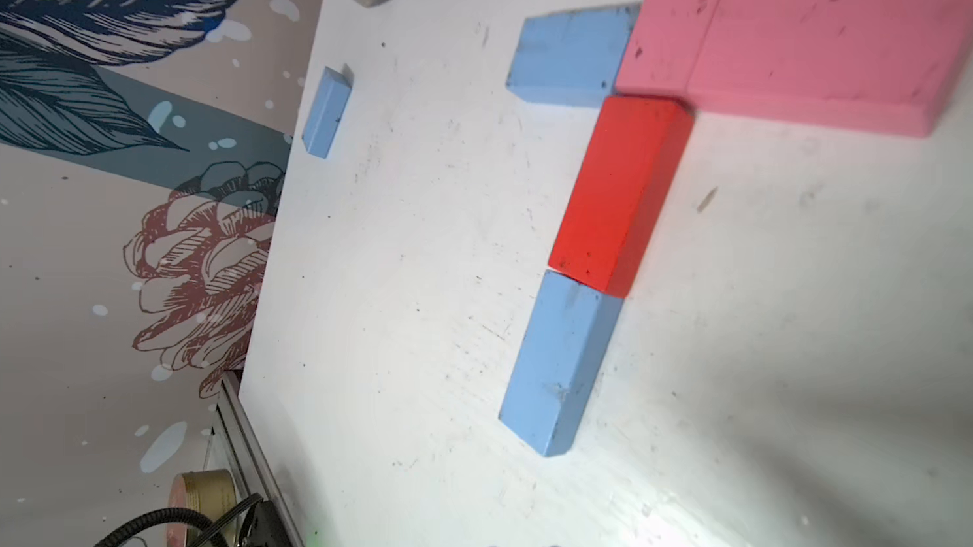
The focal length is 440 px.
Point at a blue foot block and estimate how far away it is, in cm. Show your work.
Position in the image: (558, 363)
Edge pixels: (528, 444), (585, 285)
Apparent size = sqrt((585 - 528)^2 + (444 - 285)^2) = 169 px
Actual size ≈ 5.9 cm
Distance = focal length * actual size / apparent size = 440 * 5.9 / 169 = 15.4 cm
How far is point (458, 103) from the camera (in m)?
0.246
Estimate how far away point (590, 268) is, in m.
0.155
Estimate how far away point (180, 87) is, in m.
0.424
